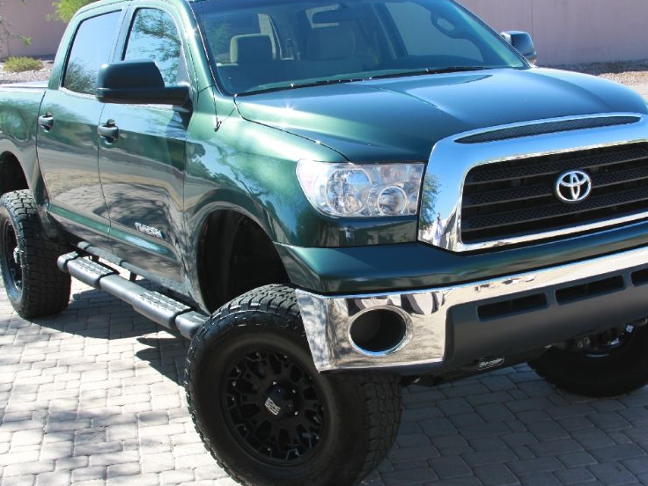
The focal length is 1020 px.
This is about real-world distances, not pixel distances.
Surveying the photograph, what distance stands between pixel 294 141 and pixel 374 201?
0.44 meters

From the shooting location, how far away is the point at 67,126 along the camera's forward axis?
584cm

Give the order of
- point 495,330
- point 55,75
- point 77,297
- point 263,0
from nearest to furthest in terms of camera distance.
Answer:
1. point 495,330
2. point 263,0
3. point 55,75
4. point 77,297

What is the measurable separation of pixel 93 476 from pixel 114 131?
1.71 meters

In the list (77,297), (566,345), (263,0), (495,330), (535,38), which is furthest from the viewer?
(535,38)

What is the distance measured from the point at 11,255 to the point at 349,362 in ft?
13.9

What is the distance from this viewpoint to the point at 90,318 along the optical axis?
7.09m

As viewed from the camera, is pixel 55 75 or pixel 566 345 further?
pixel 55 75

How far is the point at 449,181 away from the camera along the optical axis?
3600 millimetres

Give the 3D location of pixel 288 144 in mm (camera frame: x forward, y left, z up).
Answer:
(3881, 136, 375)

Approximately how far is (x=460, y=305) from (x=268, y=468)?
1.14 m

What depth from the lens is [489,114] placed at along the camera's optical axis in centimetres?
383

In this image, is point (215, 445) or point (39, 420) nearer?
point (215, 445)

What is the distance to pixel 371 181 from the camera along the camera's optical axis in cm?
365

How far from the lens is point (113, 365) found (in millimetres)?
6059

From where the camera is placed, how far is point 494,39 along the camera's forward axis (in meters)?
5.36

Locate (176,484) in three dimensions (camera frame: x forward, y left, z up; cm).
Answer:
(439, 63, -103)

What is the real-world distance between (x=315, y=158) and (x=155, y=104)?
130 centimetres

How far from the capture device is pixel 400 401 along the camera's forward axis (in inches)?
154

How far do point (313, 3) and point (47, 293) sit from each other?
288 cm

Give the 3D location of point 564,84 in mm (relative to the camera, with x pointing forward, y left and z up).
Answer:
(4294, -1029, 675)

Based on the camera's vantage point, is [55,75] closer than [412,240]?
No

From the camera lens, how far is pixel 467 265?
3567 mm
